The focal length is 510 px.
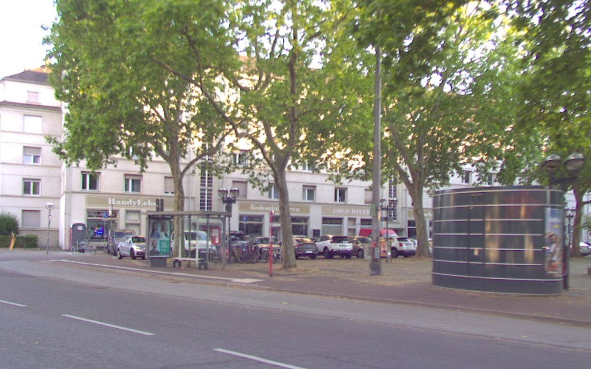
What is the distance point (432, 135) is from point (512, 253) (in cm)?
2547

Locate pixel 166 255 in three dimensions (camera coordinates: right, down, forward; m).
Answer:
(-6.06, 3.25, 23.38)

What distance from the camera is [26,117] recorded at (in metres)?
48.5

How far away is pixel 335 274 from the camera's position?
66.5 feet

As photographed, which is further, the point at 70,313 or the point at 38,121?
the point at 38,121

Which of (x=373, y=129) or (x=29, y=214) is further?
(x=29, y=214)

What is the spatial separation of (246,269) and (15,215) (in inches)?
1341

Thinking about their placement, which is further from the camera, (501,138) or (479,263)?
(501,138)

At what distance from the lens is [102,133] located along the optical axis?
2361cm

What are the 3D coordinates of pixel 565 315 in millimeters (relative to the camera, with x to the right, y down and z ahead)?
(5542, 2632, 10561)

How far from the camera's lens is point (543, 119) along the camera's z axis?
1903 cm

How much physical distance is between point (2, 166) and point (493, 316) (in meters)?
48.5

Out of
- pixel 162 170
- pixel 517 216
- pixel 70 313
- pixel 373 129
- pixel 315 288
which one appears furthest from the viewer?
pixel 162 170

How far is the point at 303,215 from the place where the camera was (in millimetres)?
51644

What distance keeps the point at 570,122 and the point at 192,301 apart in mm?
15283

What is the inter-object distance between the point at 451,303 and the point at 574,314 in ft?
8.76

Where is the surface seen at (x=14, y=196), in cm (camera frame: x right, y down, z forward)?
(-2692, 117, 4732)

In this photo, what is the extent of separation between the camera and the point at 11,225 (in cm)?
4174

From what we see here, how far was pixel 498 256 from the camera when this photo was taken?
13122mm

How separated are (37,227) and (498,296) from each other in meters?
46.5

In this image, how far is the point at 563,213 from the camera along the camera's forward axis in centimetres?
1332

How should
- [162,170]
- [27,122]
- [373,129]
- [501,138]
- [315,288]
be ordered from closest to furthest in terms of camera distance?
[315,288] < [373,129] < [501,138] < [162,170] < [27,122]

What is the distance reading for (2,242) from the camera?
131 ft
